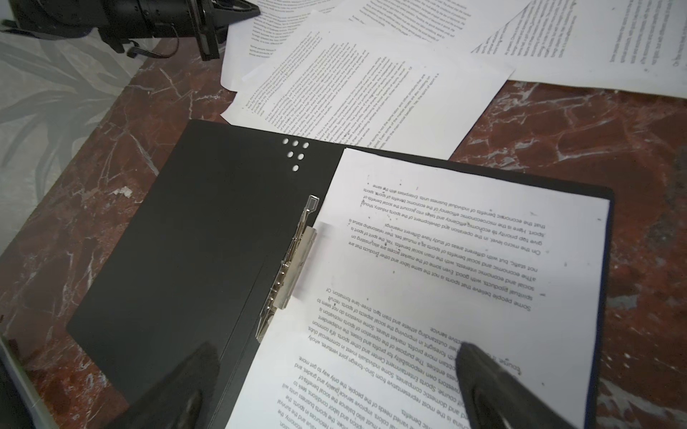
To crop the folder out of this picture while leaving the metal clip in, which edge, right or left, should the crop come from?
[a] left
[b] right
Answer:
[a] left
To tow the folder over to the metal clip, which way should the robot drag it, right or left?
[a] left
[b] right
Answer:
[b] right
